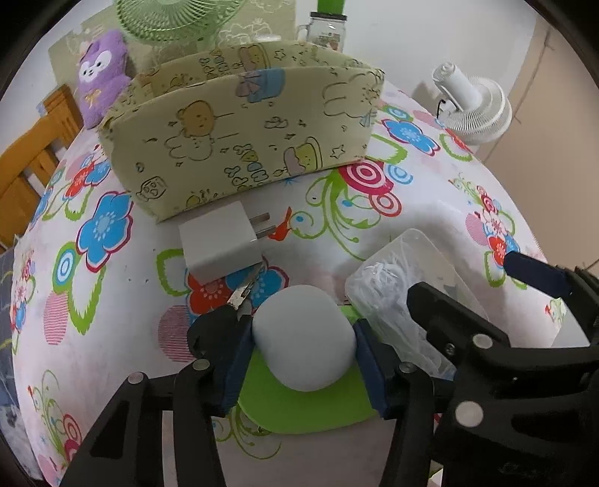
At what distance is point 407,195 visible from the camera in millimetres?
191

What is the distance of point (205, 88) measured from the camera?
3.44 inches

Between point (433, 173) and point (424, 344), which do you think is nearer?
point (424, 344)

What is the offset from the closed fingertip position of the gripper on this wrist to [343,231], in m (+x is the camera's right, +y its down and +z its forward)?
(0.031, -0.057, 0.038)

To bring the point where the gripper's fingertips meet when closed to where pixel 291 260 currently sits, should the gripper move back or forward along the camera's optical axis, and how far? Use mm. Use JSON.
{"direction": "forward", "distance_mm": 24}

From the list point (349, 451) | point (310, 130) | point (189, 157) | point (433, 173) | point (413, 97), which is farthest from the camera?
point (413, 97)

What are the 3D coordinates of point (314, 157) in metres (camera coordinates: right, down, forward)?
(0.010, -0.083, 0.170)

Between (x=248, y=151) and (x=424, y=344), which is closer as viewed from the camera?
(x=424, y=344)

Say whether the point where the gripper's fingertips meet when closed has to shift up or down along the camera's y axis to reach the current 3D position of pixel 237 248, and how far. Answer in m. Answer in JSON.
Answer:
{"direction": "up", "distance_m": 0.043}

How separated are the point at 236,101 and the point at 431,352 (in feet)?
0.584

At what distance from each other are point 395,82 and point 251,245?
0.776m

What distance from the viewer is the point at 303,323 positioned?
0.106 meters

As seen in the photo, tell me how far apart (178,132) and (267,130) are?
0.186 feet

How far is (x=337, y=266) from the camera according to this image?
0.509ft

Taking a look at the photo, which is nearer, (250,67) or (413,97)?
(250,67)

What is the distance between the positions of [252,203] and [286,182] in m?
0.037

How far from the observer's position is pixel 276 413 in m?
0.103

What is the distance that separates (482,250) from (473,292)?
0.169ft

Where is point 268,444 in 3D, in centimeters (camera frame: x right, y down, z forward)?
(-1.9, 10.6, 10.2)

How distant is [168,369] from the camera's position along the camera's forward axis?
11.6 cm

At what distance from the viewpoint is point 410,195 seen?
19.2cm

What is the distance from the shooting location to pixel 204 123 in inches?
4.14

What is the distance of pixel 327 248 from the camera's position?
0.161 metres

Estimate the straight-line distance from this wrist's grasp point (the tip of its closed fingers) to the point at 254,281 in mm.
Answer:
41

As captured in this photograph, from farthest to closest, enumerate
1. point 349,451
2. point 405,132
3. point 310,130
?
point 405,132 → point 310,130 → point 349,451

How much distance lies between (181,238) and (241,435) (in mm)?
126

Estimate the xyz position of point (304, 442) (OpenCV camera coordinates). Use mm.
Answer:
(2, 105, 104)
